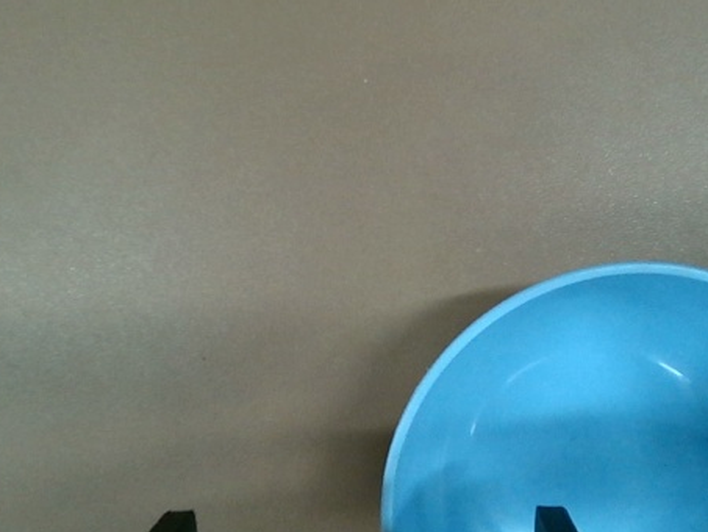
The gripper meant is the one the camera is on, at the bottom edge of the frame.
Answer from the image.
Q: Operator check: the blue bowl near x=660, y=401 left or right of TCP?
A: right
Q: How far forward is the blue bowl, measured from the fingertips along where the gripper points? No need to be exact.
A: 4 cm
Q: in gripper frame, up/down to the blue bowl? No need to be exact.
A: 2 cm up
